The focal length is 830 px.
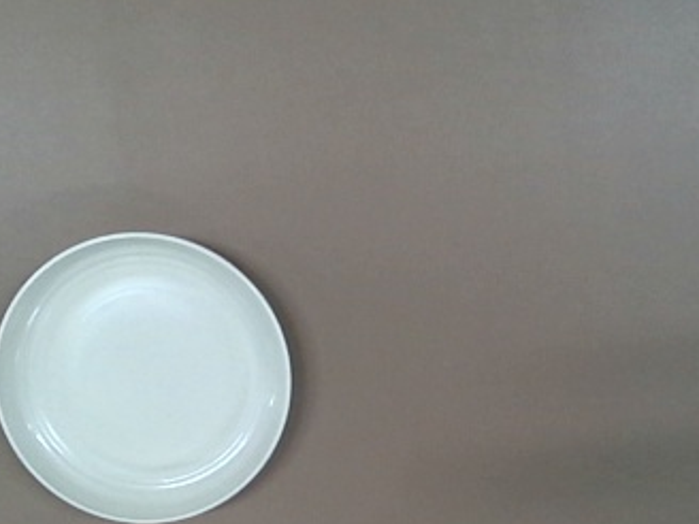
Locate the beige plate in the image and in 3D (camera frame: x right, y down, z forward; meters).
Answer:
(141, 375), at (-0.143, 0.079, 0.556)

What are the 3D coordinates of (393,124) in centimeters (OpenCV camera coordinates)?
(2.8, -9.0, 55.9)

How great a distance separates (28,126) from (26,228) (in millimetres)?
68

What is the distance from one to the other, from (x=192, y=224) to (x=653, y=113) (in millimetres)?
315

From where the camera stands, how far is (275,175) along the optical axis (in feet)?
1.83

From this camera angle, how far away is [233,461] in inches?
21.89

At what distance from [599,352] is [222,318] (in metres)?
0.26

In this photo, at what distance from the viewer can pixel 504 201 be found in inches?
22.28

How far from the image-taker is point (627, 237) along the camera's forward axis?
57.1 cm

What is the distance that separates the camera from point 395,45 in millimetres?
555

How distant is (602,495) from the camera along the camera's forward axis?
58.3cm

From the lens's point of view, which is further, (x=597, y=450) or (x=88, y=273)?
(x=597, y=450)

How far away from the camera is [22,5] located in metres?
0.54

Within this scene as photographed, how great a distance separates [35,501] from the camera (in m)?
0.57

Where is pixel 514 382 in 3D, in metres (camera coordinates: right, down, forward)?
(0.115, 0.085, 0.575)

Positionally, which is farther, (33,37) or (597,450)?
(597,450)

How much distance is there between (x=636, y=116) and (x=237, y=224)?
0.901 ft
